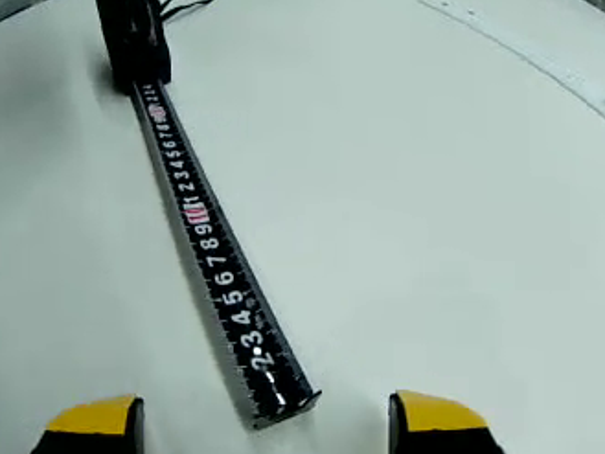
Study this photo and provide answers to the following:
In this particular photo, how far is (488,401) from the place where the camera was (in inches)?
5.51

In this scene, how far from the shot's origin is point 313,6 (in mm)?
411

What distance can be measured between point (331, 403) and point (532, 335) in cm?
10.1

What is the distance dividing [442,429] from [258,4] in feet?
1.55

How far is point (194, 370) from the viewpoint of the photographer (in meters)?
0.15

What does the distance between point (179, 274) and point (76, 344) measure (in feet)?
0.20

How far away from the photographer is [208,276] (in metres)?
0.16

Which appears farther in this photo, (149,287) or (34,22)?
(34,22)

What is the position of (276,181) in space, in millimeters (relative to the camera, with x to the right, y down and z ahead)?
(-15, -26, 220)

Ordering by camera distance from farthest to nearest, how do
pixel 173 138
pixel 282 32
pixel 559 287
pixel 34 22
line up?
pixel 34 22, pixel 282 32, pixel 173 138, pixel 559 287

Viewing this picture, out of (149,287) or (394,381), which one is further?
(149,287)

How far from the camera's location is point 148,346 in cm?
15.5

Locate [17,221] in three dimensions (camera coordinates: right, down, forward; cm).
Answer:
(-18.0, -0.2, 19.9)

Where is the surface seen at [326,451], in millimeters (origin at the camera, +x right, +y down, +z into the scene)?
(11, 85, 130)

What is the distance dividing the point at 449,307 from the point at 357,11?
36.6cm

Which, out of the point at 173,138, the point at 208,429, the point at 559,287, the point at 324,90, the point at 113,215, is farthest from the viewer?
the point at 324,90

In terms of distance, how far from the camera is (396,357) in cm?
15.5

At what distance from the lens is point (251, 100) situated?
27.4 centimetres

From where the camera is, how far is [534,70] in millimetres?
331

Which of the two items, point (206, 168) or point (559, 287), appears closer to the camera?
point (559, 287)

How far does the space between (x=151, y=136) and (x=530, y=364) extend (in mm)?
248

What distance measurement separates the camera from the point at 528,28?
41.6 centimetres

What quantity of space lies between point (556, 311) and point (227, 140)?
0.22 m
